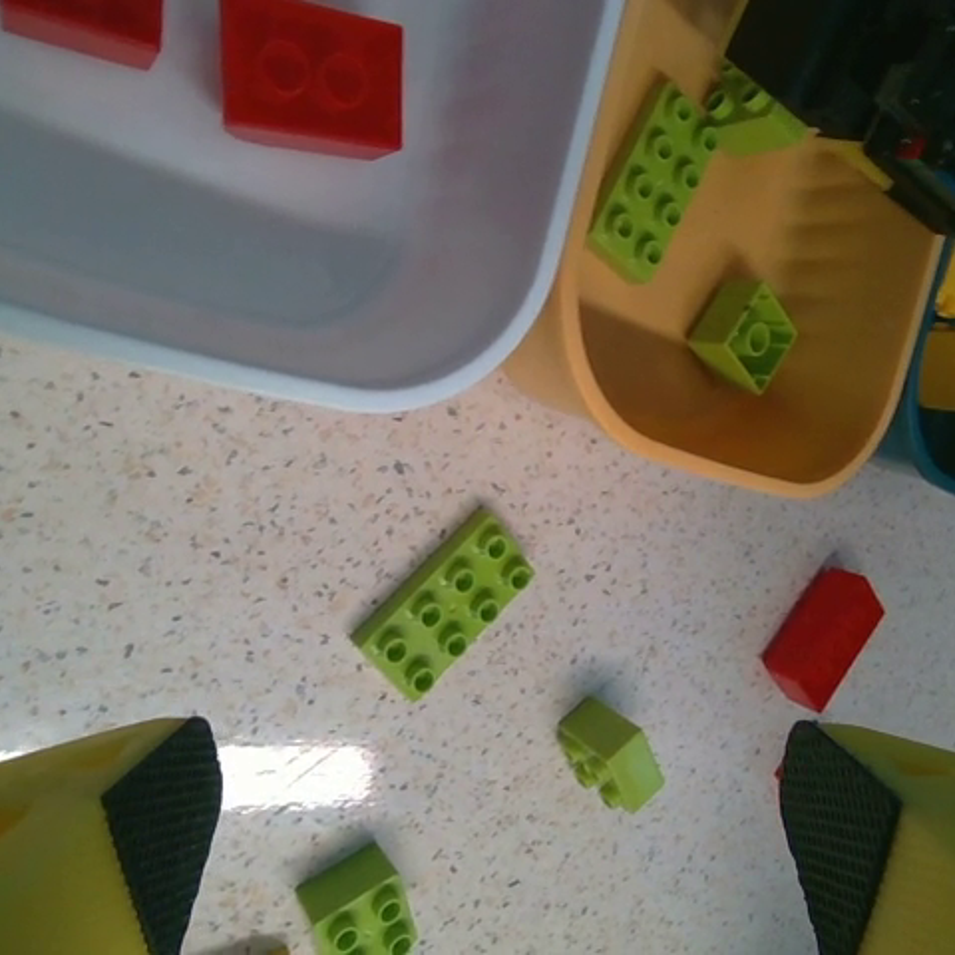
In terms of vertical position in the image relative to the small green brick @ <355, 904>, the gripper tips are further up.
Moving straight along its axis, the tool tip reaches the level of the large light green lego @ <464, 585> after 151 millimeters.
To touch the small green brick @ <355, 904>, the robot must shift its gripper 47 millimeters to the left, 168 millimeters down and 93 millimeters forward.
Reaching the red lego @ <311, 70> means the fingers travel 49 millimeters to the left, 76 millimeters up and 151 millimeters forward.
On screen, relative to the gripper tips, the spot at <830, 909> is lower.
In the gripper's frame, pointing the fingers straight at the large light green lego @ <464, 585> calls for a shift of 12 millimeters to the left and 80 millimeters down.
